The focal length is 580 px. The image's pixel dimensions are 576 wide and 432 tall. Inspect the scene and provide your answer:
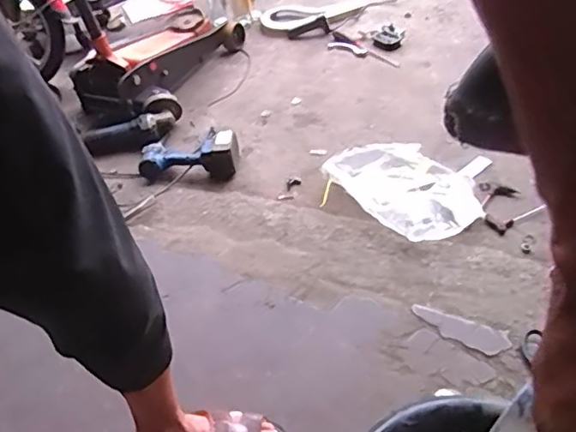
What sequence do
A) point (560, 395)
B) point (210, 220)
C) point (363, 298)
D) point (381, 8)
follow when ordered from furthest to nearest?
point (381, 8)
point (210, 220)
point (363, 298)
point (560, 395)

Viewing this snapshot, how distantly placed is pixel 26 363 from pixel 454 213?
880 millimetres

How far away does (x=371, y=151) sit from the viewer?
1.38 meters

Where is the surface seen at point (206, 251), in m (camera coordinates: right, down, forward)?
(-0.172, 0.075, 1.216)

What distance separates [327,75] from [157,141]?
574 millimetres

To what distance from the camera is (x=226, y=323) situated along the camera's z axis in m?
1.08

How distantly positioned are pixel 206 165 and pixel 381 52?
739mm

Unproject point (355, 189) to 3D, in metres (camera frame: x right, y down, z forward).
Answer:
(0.146, -0.057, 1.256)

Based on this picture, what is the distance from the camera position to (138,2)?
2.19 m

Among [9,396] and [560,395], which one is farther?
[9,396]

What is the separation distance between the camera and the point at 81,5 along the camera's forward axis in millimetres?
1435

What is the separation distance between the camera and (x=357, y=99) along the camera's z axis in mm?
1623

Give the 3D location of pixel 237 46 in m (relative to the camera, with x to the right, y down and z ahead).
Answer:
(-0.166, -0.550, 1.884)

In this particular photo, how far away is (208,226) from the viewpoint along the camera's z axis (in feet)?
4.12

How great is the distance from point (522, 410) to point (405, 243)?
2.879 ft

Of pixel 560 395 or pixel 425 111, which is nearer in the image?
pixel 560 395

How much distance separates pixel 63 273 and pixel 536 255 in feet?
3.08

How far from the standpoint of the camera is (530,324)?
0.99 metres

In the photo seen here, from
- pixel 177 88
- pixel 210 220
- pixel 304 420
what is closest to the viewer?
pixel 304 420

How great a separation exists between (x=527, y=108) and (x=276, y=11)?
80.95 inches

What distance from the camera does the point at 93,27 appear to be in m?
1.48

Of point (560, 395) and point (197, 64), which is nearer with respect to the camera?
point (560, 395)

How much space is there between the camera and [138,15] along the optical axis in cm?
219.3
